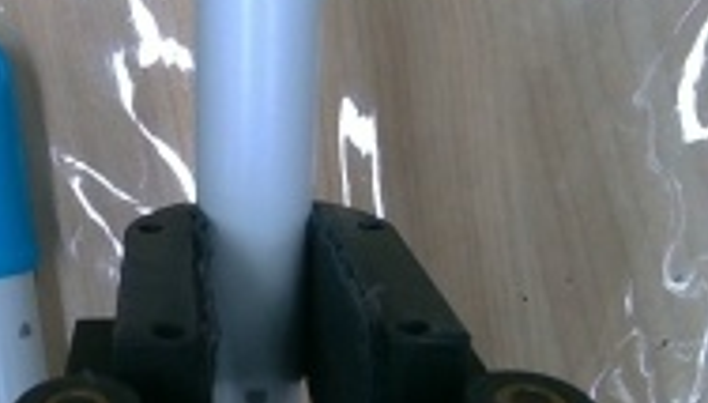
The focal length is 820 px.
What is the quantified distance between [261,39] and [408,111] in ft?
0.236

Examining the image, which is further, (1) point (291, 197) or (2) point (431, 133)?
(2) point (431, 133)

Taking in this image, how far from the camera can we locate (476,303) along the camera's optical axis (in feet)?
0.545

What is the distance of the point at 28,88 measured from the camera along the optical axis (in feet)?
0.514

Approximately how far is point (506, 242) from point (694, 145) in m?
0.037

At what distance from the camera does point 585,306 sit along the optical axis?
0.167 metres

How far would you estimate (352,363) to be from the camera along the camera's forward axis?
0.083 meters

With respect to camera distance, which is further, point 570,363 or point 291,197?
point 570,363

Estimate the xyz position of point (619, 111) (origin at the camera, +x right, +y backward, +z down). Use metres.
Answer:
(0.047, -0.164, -0.017)

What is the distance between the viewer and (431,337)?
0.077 metres

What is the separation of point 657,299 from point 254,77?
10.5cm

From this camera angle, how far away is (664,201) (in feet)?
0.544

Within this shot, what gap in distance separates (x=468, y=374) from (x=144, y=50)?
0.342 feet

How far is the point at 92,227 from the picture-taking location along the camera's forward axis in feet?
0.527

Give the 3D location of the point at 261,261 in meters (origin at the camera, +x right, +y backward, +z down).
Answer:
(-0.011, -0.098, 0.007)

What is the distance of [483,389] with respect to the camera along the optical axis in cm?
7.7

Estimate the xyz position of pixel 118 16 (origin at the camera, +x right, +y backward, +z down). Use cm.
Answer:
(-4.6, -15.6, -3.7)

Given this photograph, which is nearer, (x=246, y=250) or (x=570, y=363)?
(x=246, y=250)

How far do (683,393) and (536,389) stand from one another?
10.4cm

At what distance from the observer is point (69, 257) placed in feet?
0.528
